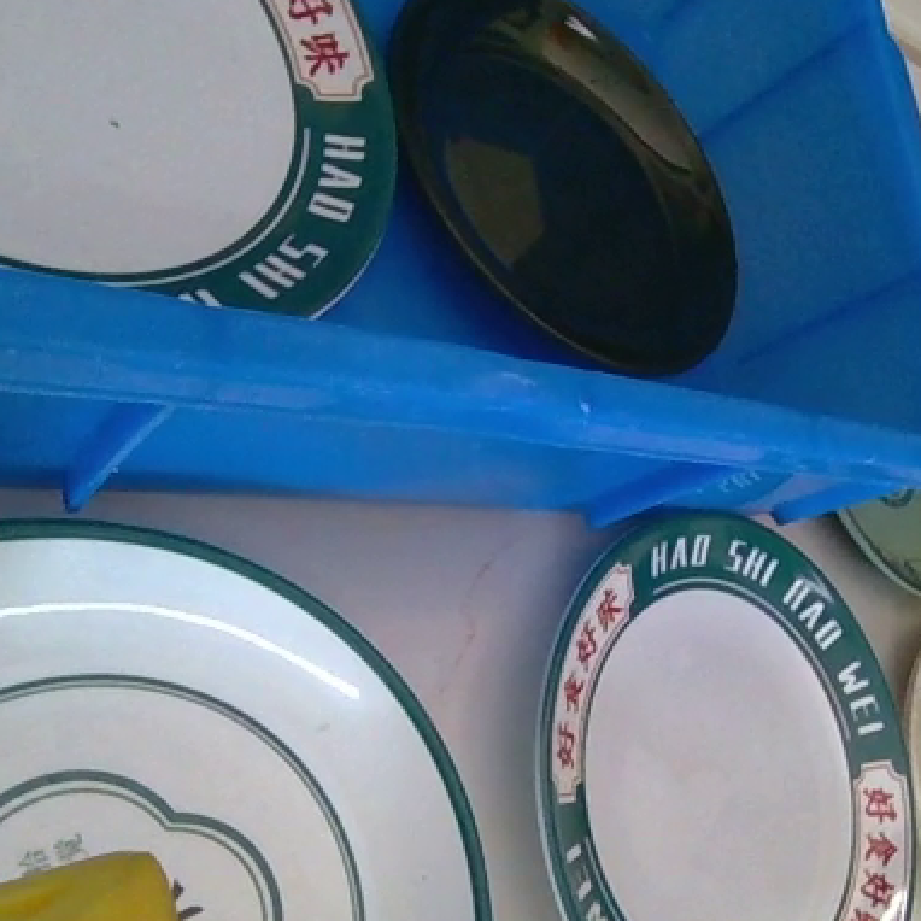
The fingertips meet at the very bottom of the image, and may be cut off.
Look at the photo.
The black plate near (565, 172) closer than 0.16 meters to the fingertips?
No.

